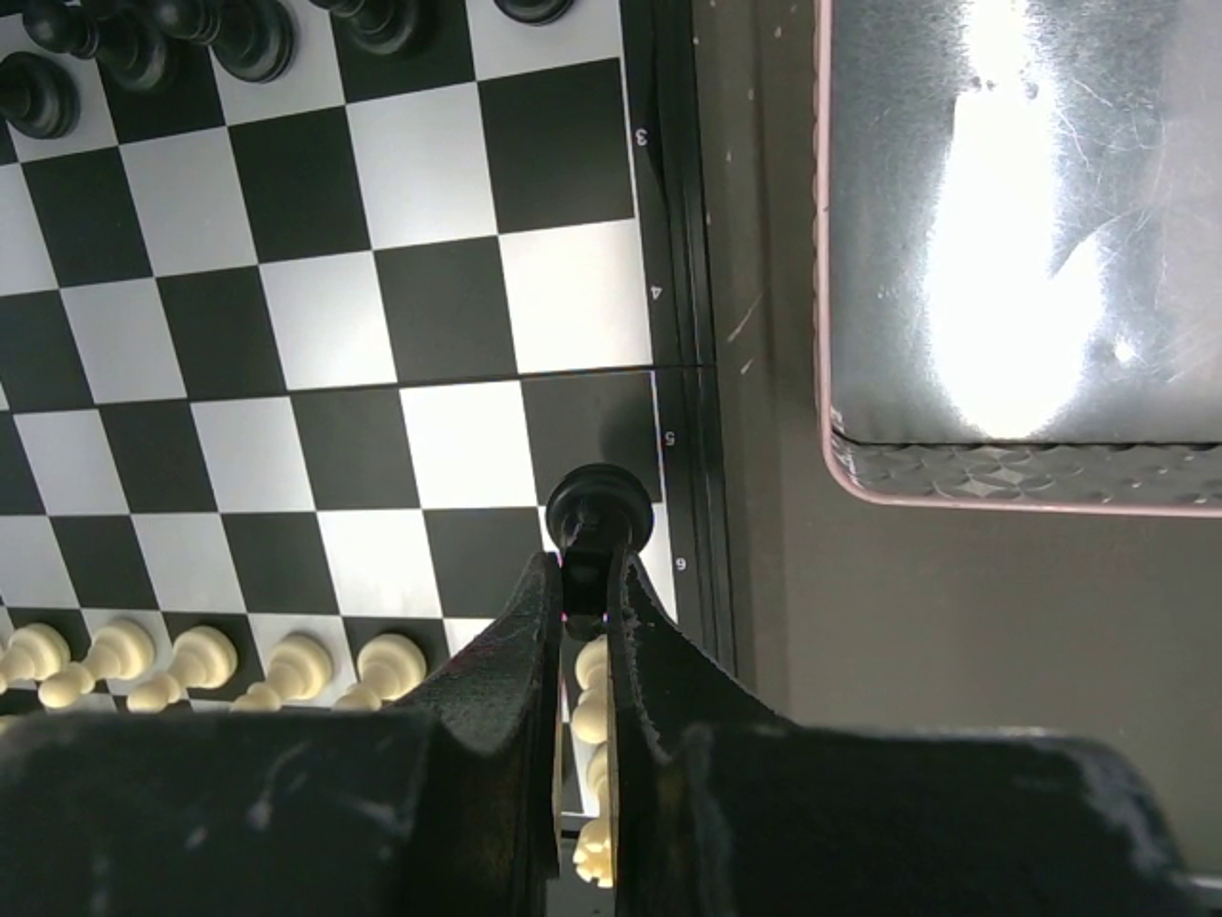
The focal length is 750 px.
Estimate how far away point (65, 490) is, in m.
0.247
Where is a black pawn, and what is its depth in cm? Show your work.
Location: (41, 104)
Endpoints: (39, 58), (39, 138)
Apparent size = 138 − 58 = 80 px
Actual size ≈ 2.0 cm
Depth = focal length × actual size / apparent size = 750 × 2.0 / 80 = 18.8 cm
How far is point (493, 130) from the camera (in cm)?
17.9
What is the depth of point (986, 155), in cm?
17.3
